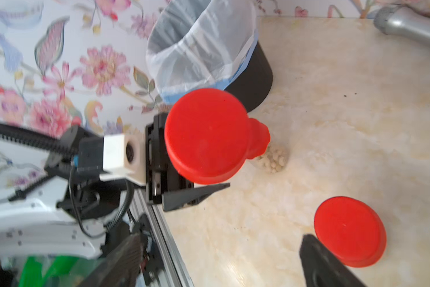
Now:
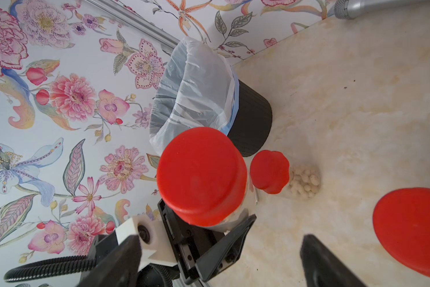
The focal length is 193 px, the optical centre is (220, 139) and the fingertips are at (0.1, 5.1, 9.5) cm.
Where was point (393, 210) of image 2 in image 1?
[334, 209]
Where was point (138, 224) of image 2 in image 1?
[127, 143]
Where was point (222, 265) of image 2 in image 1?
[183, 205]
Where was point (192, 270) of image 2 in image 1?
[157, 197]
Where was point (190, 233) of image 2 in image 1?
[166, 167]
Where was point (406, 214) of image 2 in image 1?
[342, 215]
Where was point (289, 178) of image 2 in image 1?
[264, 151]
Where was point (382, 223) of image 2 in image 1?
[322, 215]
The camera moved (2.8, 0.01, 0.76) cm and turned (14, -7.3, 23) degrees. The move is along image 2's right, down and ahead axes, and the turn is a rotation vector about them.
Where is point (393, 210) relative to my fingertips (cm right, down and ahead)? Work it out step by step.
In image 1: (334, 209)
Lens distortion: small, but non-square pixels can throw off triangulation
Estimated depth ≈ 18.1 cm
Right of the camera ≈ 16.3 cm
Down from the camera ≈ 6.3 cm
From the fingertips = (right, down, depth) − fingertips = (16.3, 6.3, 18.1) − (0.1, 5.1, 9.5) = (16.2, 1.2, 8.6) cm
If I closed now, would that point be between the fingertips? no
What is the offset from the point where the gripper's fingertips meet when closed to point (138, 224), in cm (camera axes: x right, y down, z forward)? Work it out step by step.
In image 1: (127, 143)
Lens distortion: small
Corrected for the turn = (127, 143) rotated by (-14, 7.3, -23) degrees = (169, 221)
Shift in x = 169 − 138 = 31 px
Pixels from centre = 169 − 220 = -51 px
Depth = (focal length × move right − pixels from centre × move ahead) / shift = (193 × 2.8 − (-51) × 0.76) / 31 = (540.4 − (-38.76)) / 31 = 579.16 / 31 = 18.7 cm
Right of the camera ≈ -7.9 cm
Down from the camera ≈ 7.7 cm
From the fingertips = (right, down, depth) − fingertips = (-7.9, 7.7, 18.7) − (0.1, 5.1, 9.5) = (-8.0, 2.6, 9.2) cm
If I closed now, would that point be between the fingertips? no
